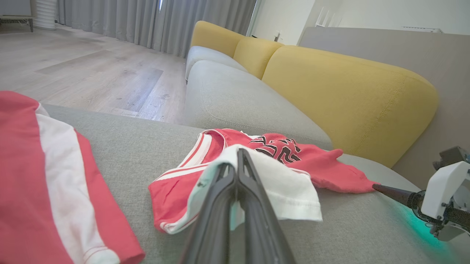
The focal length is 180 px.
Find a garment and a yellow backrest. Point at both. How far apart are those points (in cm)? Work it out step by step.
Garment: pixel (64, 224), depth ≈ 12.2 cm
Yellow backrest: pixel (368, 100), depth ≈ 67.6 cm
Offset across the image ≈ 66.8 cm
Depth offset = 67.6 - 12.2 = 55.4 cm
Straight-line distance = sqrt(offset across the image^2 + depth offset^2) = sqrt(66.8^2 + 55.4^2) = 86.8 cm
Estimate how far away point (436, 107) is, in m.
0.662
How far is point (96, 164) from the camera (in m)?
0.198
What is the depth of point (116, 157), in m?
0.217
